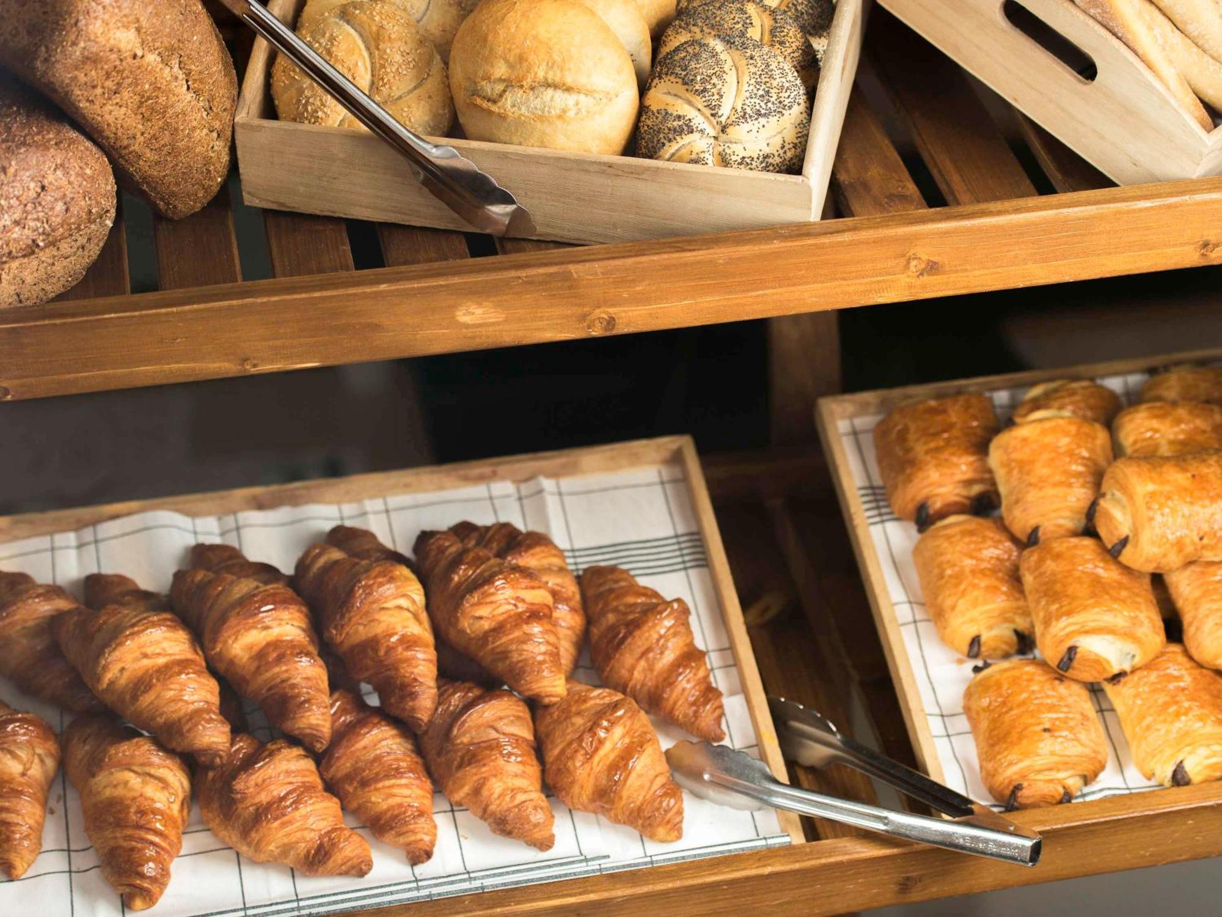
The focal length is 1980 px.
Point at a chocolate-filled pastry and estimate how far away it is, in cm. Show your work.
Pixel: (1032, 733)
Edge pixels: (992, 665), (1071, 797)
Apparent size = sqrt((1071 - 992)^2 + (797 - 665)^2) = 154 px
True size: about 9.4 cm
Depth = focal length * true size / apparent size = 1980 * 9.4 / 154 = 120.9 cm
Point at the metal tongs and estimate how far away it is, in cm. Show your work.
Pixel: (838, 748)
Edge pixels: (669, 748), (1040, 840)
Apparent size = sqrt((1040 - 669)^2 + (840 - 748)^2) = 382 px
True size: about 23.2 cm
Depth = focal length * true size / apparent size = 1980 * 23.2 / 382 = 120.3 cm
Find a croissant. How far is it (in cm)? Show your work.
Pixel: (258, 645)
Edge pixels: (192, 552), (329, 738)
Apparent size = sqrt((329 - 192)^2 + (738 - 552)^2) = 231 px
True size: about 14.1 cm
Depth = focal length * true size / apparent size = 1980 * 14.1 / 231 = 120.9 cm
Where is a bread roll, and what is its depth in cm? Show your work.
Pixel: (724, 106)
Edge pixels: (641, 99), (809, 116)
Apparent size = sqrt((809 - 641)^2 + (116 - 99)^2) = 169 px
True size: about 9.0 cm
Depth = focal length * true size / apparent size = 1980 * 9.0 / 169 = 105.4 cm
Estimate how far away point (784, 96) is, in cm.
106.1
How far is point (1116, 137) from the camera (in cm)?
107.9
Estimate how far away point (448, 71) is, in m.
1.079
